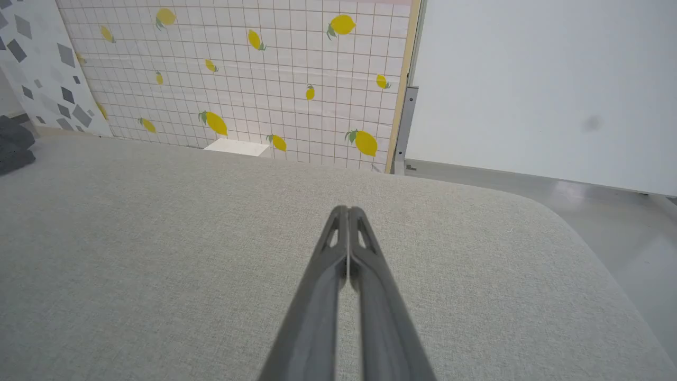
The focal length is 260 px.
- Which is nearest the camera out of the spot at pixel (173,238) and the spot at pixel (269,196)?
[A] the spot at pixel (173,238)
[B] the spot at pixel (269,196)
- A
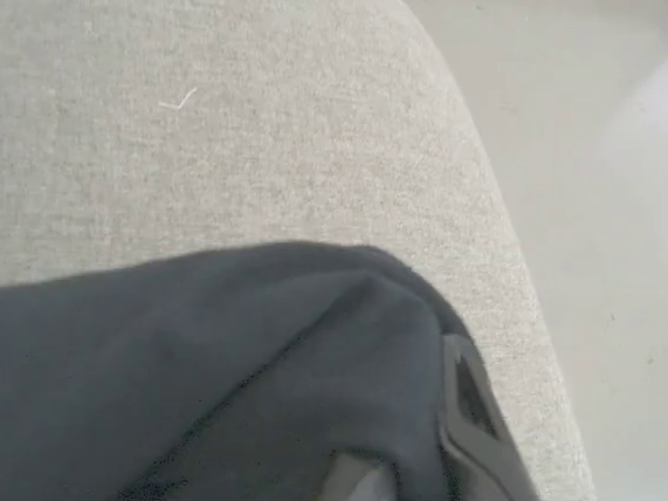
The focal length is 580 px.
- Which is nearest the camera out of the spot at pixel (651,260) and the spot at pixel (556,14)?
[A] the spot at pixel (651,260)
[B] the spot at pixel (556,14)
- A
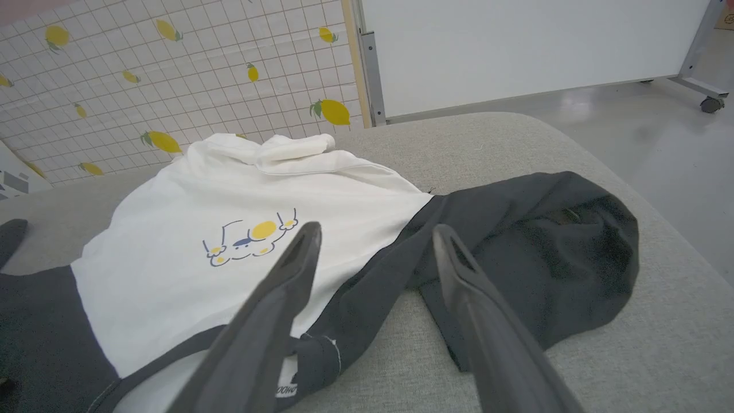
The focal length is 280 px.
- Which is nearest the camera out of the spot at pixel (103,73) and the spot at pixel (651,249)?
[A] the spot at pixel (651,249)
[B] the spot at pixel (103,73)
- A
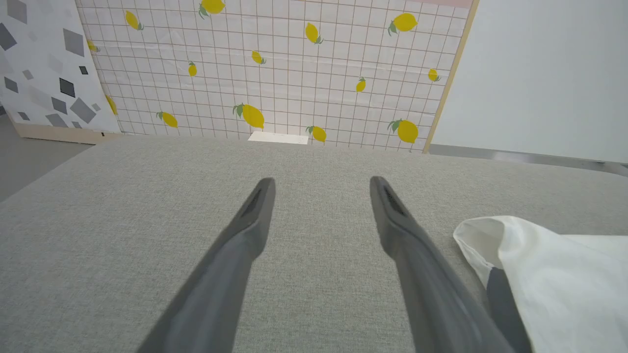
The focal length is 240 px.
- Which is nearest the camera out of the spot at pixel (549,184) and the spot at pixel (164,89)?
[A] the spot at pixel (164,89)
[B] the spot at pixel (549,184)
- B
